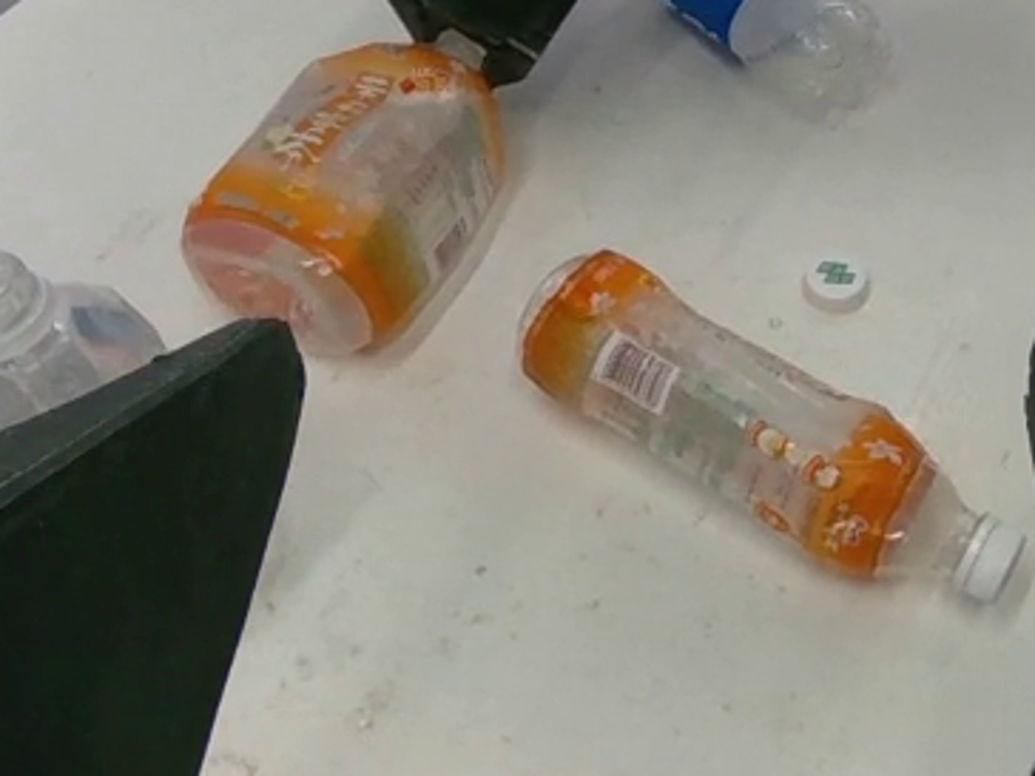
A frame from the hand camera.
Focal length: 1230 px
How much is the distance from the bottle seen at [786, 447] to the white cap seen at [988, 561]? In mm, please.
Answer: 86
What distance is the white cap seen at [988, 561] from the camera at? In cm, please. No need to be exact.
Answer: 46
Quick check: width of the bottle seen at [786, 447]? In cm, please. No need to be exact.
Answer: 6
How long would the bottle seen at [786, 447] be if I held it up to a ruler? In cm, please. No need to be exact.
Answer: 22
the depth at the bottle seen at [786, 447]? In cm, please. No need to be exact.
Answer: 47
